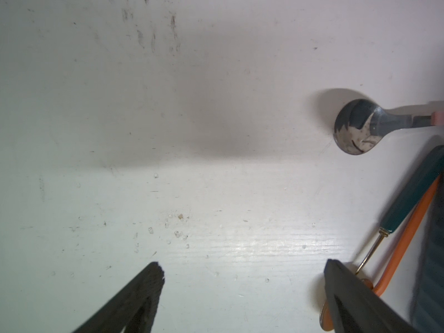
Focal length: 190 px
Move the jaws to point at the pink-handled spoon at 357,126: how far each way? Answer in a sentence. Before approaching the pink-handled spoon at 357,126, the arm must first move 0.077 m to the right and 0.051 m up.
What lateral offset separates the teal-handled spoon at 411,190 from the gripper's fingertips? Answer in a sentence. The TCP must translate sideways to align with the teal-handled spoon at 411,190, by 0.145 m to the right.
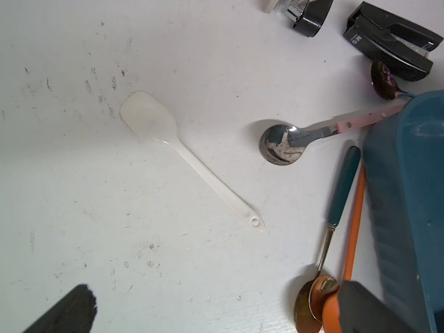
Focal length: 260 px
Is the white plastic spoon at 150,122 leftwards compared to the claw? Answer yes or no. Yes
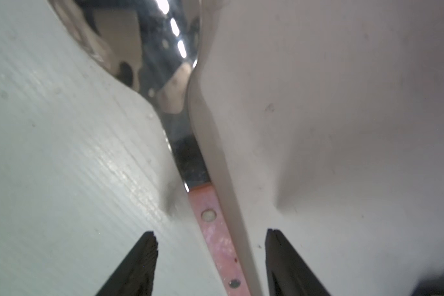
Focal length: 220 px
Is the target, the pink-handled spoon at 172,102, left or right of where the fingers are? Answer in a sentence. Aligning the TCP with the pink-handled spoon at 172,102 requires a shift to the left.
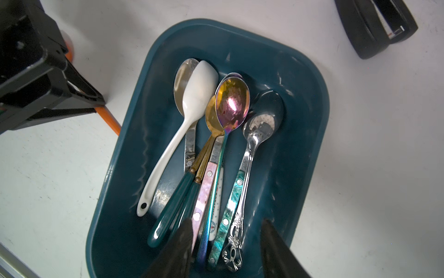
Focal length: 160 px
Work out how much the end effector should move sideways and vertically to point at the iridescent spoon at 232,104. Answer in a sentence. Aligning the claw with the iridescent spoon at 232,104 in the gripper's frame takes 0.011 m to the right and 0.043 m up.
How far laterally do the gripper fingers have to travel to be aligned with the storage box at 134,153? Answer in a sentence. The arm's lateral step to align the jaws with the storage box at 134,153 is 0.086 m to the left.
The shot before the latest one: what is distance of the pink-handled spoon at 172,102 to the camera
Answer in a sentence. The pink-handled spoon at 172,102 has a depth from the camera of 0.077 m.
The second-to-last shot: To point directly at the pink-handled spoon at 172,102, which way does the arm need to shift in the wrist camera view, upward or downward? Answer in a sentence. Going by the hand-eye camera, the hand must shift toward the pink-handled spoon at 172,102 up.
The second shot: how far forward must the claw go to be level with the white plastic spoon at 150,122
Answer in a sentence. Looking down the gripper's axis, the fingertips are behind the white plastic spoon at 150,122 by 0.182 m.
